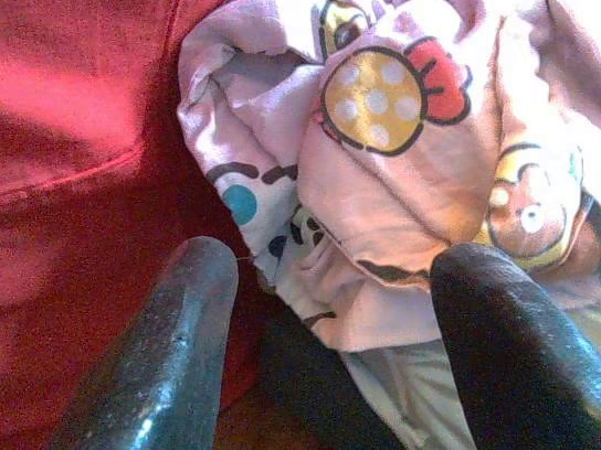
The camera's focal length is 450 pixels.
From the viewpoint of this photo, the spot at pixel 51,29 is 21.1 cm away.
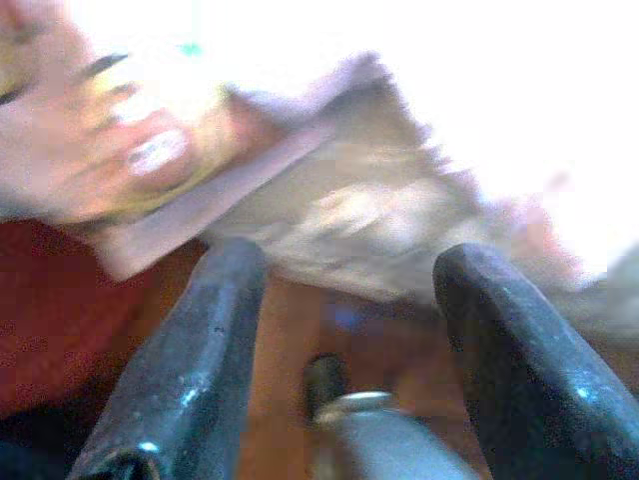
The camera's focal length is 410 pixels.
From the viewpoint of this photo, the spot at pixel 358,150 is 26.1 cm away.
